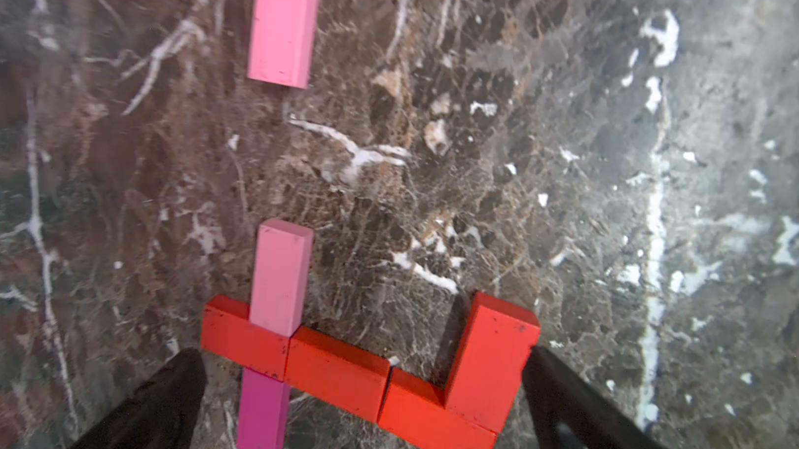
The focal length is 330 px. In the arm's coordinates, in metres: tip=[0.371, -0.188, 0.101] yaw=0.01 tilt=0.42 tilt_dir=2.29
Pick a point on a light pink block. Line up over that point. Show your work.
Light pink block: at (281, 281)
Where the gripper would land: (410, 246)
Error right in the image ≈ -0.073 m
Error up in the image ≈ -0.020 m
Image right, in the arm's axes = (cos(yaw), sin(yaw)) = (cos(0.01), sin(0.01)) = (1.000, 0.010)
Image up, in the arm's axes = (-sin(yaw), cos(yaw)) = (-0.010, 1.000)
Move = error right * image right + error up * image up = -0.073 * (1.000, 0.010) + (-0.020) * (-0.010, 1.000) = (-0.073, -0.021) m
Target = tip + move = (0.371, -0.188) + (-0.073, -0.021) = (0.298, -0.209) m
Length of the move = sqrt((-0.073)^2 + (-0.021)^2) = 0.076 m
Lined up already (within 0.02 m)? 0.076 >= 0.02, so no
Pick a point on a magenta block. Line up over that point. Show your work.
Magenta block: at (261, 419)
Where the gripper would land: (410, 246)
Error right in the image ≈ -0.092 m
Error up in the image ≈ -0.112 m
Image right, in the arm's axes = (cos(yaw), sin(yaw)) = (cos(0.01), sin(0.01)) = (1.000, 0.010)
Image up, in the arm's axes = (-sin(yaw), cos(yaw)) = (-0.010, 1.000)
Move = error right * image right + error up * image up = -0.092 * (1.000, 0.010) + (-0.112) * (-0.010, 1.000) = (-0.091, -0.113) m
Target = tip + move = (0.371, -0.188) + (-0.091, -0.113) = (0.280, -0.301) m
Length of the move = sqrt((-0.091)^2 + (-0.113)^2) = 0.145 m
Lined up already (within 0.02 m)? 0.145 >= 0.02, so no
